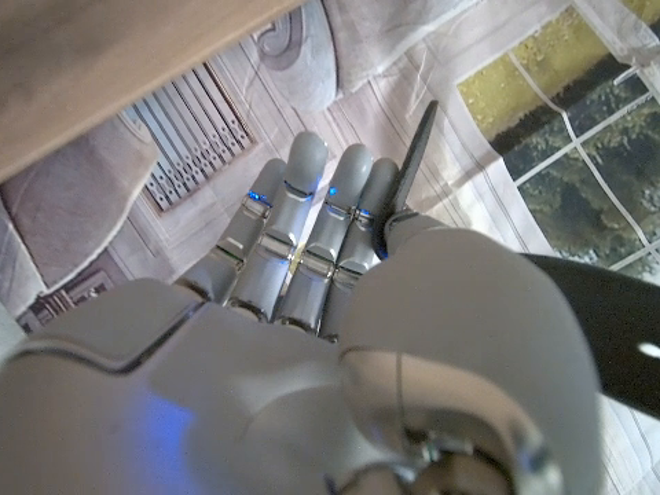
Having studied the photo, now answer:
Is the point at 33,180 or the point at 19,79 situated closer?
the point at 19,79

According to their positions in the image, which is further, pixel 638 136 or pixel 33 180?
pixel 638 136

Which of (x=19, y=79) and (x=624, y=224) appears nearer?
(x=19, y=79)

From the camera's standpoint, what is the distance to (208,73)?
1.139ft

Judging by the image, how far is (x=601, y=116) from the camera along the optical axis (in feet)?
1.203

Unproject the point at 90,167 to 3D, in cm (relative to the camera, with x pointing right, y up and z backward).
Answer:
(-27.6, 8.5, -33.1)

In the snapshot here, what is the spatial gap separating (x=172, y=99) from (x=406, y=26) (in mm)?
283

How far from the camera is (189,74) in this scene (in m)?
0.345

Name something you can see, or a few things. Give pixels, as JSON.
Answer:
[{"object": "dark belt", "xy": [644, 349]}]

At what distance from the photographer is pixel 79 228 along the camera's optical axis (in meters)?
0.330

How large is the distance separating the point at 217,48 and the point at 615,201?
1.510 ft

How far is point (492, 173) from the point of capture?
369 millimetres

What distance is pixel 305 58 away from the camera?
0.366 meters

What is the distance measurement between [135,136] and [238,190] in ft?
0.430

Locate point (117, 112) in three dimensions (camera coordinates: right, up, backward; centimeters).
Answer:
(-23.0, 13.5, -31.6)

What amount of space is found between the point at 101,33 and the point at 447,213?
36.5cm

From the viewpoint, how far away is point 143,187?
347 mm

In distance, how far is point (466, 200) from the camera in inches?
14.49
